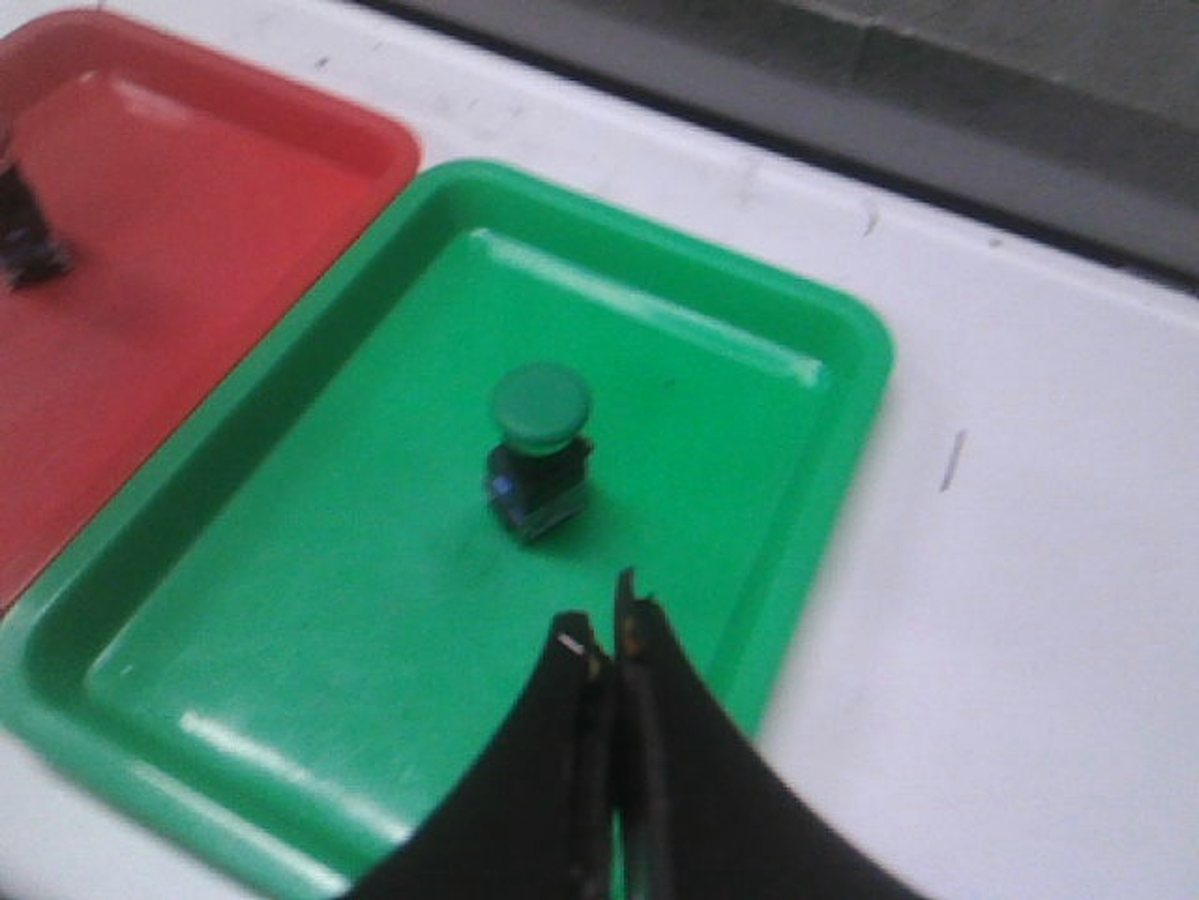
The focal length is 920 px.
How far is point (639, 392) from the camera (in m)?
0.442
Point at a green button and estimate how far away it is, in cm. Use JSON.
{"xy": [544, 398], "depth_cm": 34.2}
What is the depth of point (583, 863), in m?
0.065
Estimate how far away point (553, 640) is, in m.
0.104
